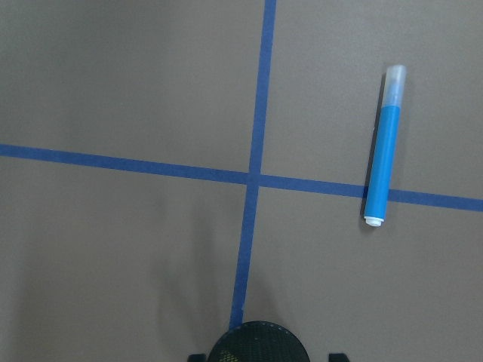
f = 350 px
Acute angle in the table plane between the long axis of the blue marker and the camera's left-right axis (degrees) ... 79
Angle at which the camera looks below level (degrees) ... 83
